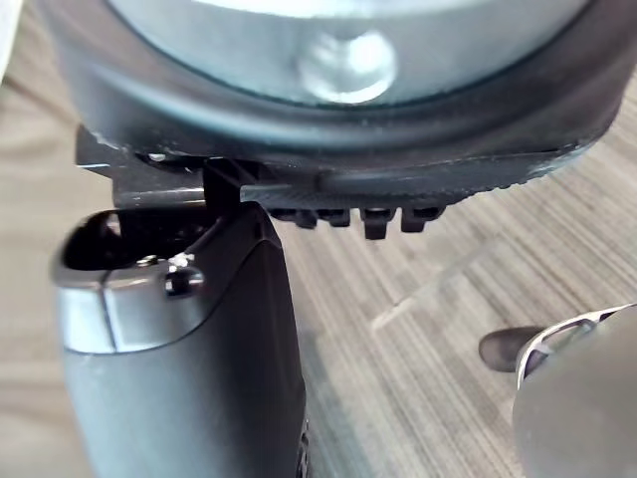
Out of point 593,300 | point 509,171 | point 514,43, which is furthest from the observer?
point 593,300

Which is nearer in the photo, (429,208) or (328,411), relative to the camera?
(429,208)

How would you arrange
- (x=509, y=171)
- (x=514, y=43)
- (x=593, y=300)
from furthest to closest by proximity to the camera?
(x=593, y=300) > (x=509, y=171) > (x=514, y=43)

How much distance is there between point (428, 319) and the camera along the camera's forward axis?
1.801 feet

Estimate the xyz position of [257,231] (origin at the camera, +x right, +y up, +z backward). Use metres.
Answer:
(-0.014, 0.002, -0.062)

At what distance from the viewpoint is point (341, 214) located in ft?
0.323

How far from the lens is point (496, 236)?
545 millimetres

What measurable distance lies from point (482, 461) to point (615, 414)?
0.489 metres

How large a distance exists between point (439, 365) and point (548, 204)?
1.127ft

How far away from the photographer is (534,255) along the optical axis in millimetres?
520

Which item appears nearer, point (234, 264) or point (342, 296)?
point (234, 264)

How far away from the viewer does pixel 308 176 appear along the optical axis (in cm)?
6.8

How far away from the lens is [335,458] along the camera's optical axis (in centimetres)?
54.1

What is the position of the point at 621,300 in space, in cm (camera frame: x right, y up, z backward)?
(47.2, -9.0, -47.1)

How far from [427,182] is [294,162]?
33 mm

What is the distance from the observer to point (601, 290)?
18.92 inches

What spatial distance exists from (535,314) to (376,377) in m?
0.292

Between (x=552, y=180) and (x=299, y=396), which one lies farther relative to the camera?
(x=552, y=180)

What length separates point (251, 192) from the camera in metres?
0.076

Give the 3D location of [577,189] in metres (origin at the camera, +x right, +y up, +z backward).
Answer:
(0.441, 0.093, -0.521)

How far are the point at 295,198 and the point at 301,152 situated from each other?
2.6 centimetres

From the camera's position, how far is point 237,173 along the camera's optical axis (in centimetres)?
6.6

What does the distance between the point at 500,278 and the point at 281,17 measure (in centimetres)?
58.7
